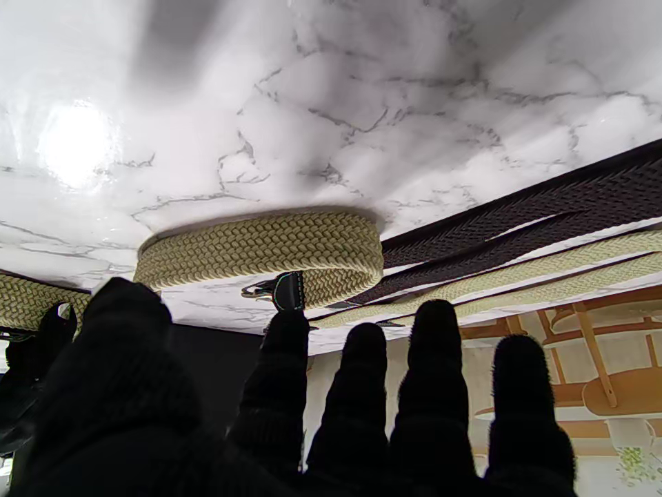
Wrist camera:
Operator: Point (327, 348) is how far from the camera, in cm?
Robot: That's 66.5 cm.
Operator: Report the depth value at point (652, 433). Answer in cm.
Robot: It's roughly 45.8 cm from the lens.
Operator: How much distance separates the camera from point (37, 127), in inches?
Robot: It's about 5.4 in away.
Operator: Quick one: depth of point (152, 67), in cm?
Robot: Depth: 11.7 cm.
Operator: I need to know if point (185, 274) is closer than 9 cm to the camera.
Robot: no
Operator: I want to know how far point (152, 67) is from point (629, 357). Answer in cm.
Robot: That's roughly 64.0 cm.
